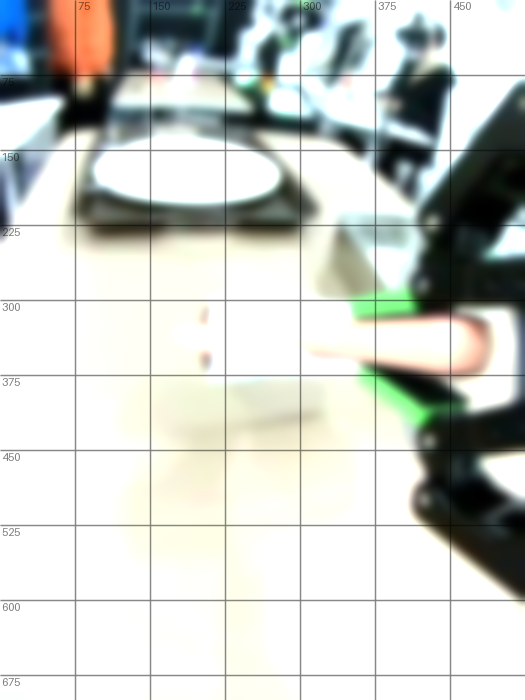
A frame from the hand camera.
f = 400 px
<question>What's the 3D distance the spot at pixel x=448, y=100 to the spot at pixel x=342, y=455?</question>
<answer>855 mm.</answer>
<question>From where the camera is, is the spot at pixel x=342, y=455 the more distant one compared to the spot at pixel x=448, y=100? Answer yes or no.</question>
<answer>No.</answer>
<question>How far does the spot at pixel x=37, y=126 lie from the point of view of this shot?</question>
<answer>752 mm.</answer>
